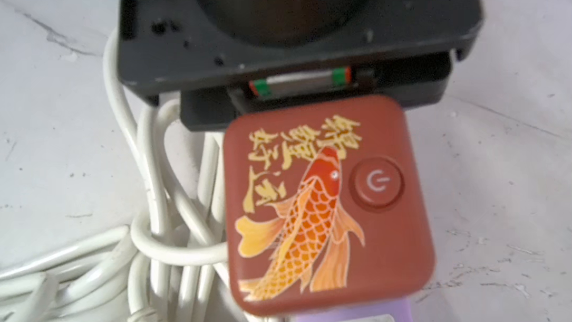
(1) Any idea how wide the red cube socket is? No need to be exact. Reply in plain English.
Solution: The red cube socket: about 53 mm.
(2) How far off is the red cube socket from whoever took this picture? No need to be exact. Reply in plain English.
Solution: 94 mm from the camera.
